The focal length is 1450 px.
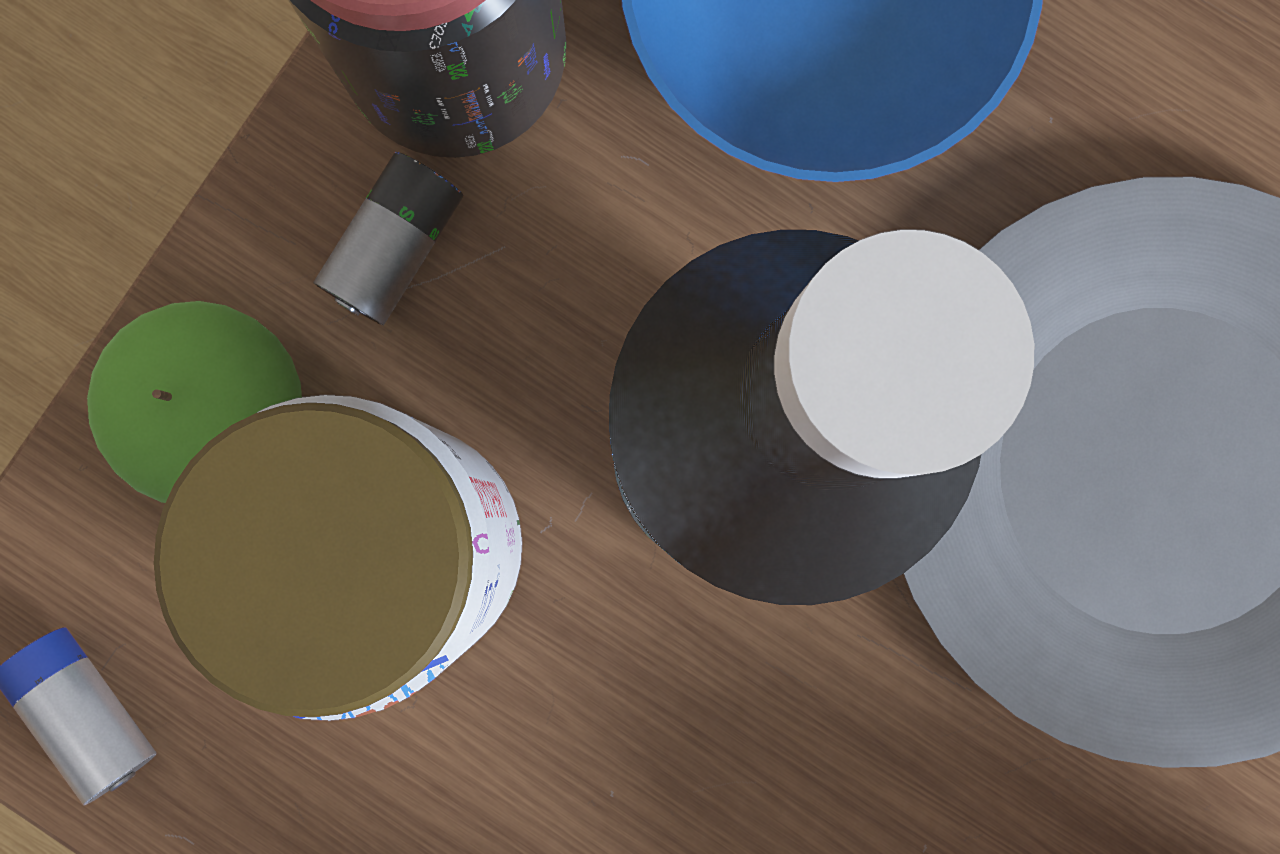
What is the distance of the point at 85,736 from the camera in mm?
443

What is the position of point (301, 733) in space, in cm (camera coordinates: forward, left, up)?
(46.9, 11.0, -9.9)

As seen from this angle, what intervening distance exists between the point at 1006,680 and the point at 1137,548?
0.06 m

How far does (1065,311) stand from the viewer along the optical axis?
47.4 centimetres

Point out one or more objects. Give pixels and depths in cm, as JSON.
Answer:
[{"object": "jar", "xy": [333, 556], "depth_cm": 33.2}]

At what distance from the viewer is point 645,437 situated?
27.5 centimetres

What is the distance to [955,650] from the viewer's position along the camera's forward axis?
1.498 feet

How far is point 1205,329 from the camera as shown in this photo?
47.7 cm

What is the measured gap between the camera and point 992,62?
0.46m

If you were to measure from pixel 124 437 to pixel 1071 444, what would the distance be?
296 mm

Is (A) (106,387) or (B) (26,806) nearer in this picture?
(A) (106,387)

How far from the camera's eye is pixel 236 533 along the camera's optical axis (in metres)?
0.33

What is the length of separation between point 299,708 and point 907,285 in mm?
206

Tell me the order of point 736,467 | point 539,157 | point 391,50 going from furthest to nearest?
point 539,157 → point 391,50 → point 736,467

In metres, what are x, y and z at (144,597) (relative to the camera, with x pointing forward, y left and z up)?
(0.471, 0.162, -0.056)

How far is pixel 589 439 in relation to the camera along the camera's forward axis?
1.562ft

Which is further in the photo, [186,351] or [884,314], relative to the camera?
[186,351]
